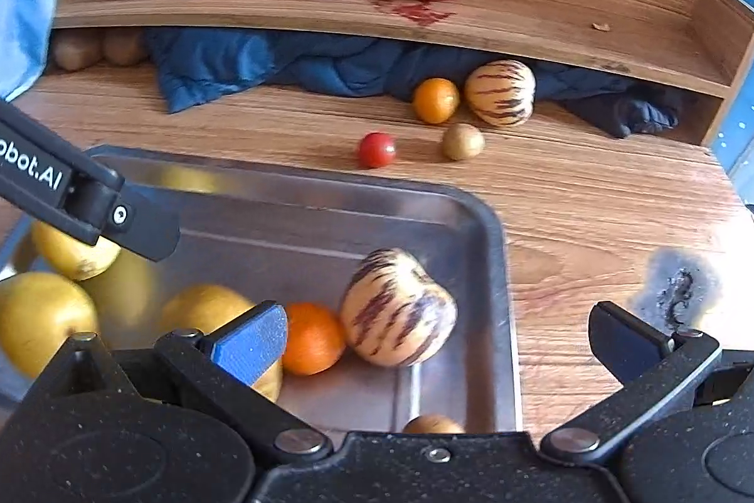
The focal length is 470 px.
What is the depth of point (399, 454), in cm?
5.5
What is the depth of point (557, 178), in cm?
32.8
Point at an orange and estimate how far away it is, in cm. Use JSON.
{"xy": [315, 345], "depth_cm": 18.9}
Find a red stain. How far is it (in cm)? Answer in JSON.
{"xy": [419, 12], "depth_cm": 34.6}
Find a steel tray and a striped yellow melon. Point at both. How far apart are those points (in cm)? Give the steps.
Steel tray: at (266, 231), depth ≈ 26.0 cm
Striped yellow melon: at (399, 316), depth ≈ 18.7 cm
Gap across the image ≈ 8.8 cm
Depth gap = 26.0 - 18.7 = 7.3 cm
Distance = √(gap across the image² + depth gap²) = √(8.8² + 7.3²) = 11.4 cm
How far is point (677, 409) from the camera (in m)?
0.068
